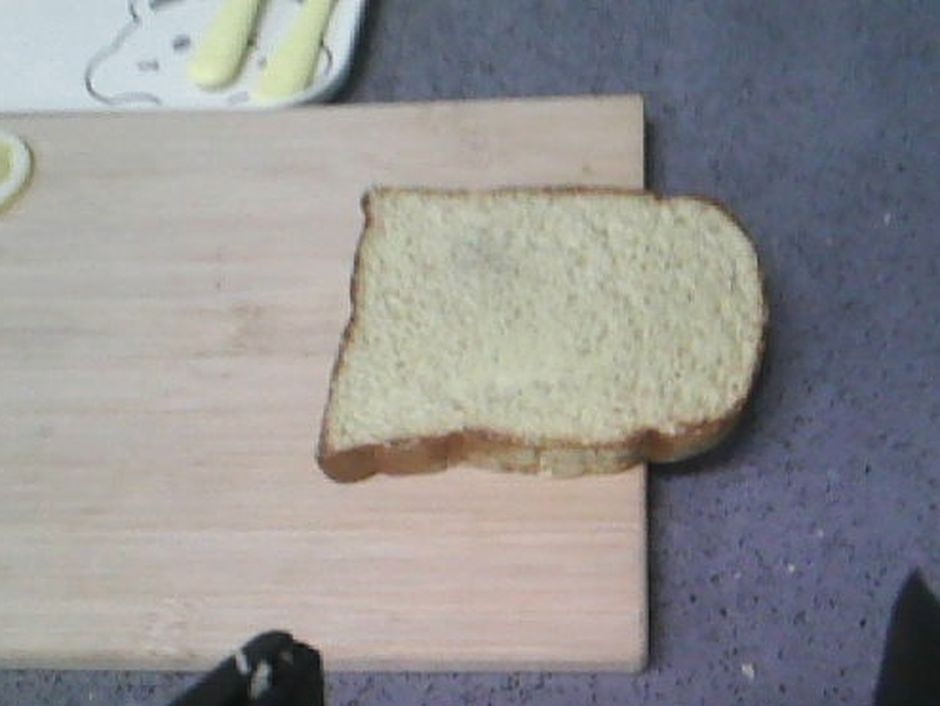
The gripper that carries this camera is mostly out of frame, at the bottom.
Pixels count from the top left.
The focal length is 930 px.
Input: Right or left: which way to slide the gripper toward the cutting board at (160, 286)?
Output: Left
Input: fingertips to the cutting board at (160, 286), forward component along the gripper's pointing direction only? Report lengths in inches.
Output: About 9.8 inches
